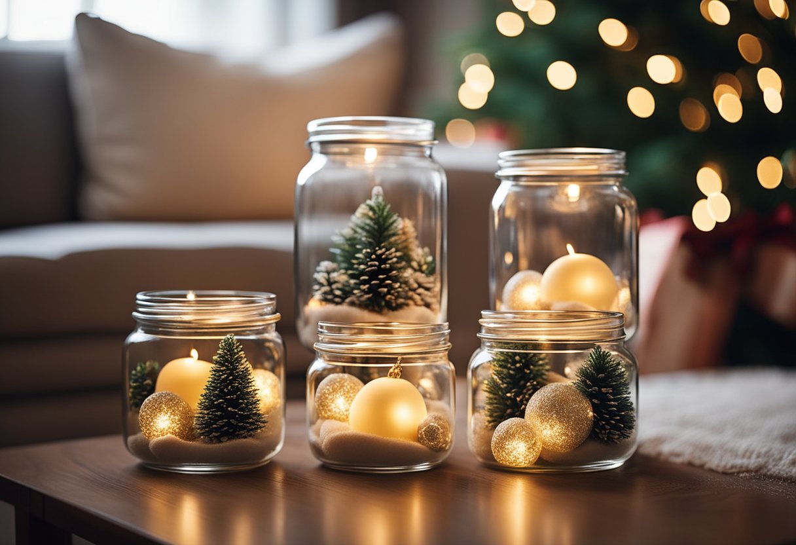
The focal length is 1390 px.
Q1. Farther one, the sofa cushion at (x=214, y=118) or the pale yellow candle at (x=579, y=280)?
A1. The more distant is the sofa cushion.

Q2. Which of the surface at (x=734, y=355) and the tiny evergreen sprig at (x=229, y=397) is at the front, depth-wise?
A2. The tiny evergreen sprig at (x=229, y=397) is nearer the lens.

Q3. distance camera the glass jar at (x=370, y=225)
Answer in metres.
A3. I'd say 1.022 m.

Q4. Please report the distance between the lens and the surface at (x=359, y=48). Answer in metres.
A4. 1.856 m.

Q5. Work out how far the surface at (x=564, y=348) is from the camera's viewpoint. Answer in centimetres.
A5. It's about 91.5 cm away.

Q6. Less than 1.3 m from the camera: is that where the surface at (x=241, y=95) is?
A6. No.

